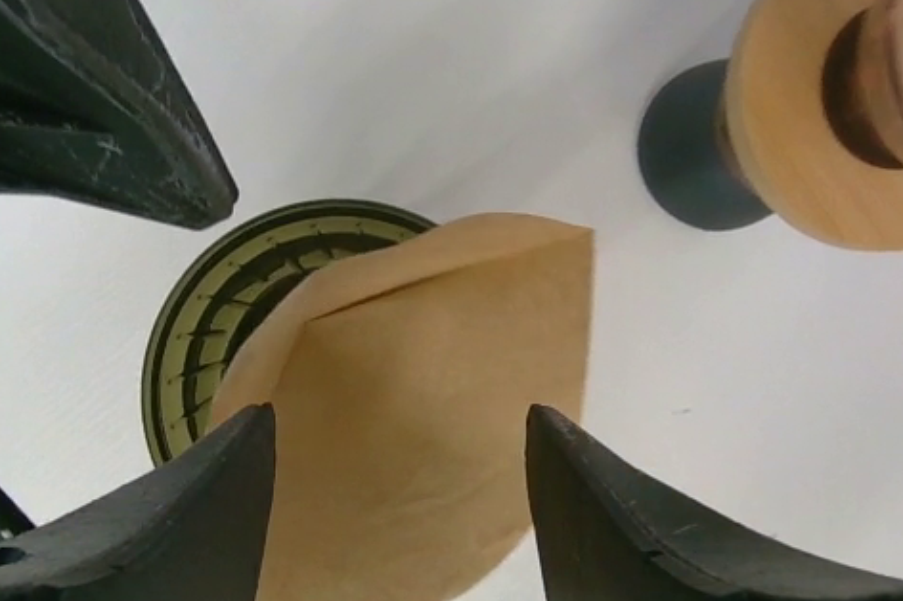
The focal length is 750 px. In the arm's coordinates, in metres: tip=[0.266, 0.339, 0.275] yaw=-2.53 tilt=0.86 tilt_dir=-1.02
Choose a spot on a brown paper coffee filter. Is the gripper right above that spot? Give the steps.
Brown paper coffee filter: pixel (406, 358)
Going straight down, the gripper lands at: (382, 397)
Error right in the image ≈ 0.006 m
Error up in the image ≈ 0.009 m
Image right, in the arm's axes = (cos(yaw), sin(yaw)) = (cos(-2.53), sin(-2.53)) = (-0.819, -0.574)
Image up, in the arm's axes = (-sin(yaw), cos(yaw)) = (0.574, -0.819)
Move = error right × image right + error up × image up = 0.006 × (-0.819, -0.574) + 0.009 × (0.574, -0.819) = (0.000, -0.011) m
New position = tip + move = (0.266, 0.339) + (0.000, -0.011) = (0.266, 0.328) m
Distance to move = √(0.000² + (-0.011)²) = 0.011 m
Lined up (within 0.02 m)? 0.011 < 0.02, so yes
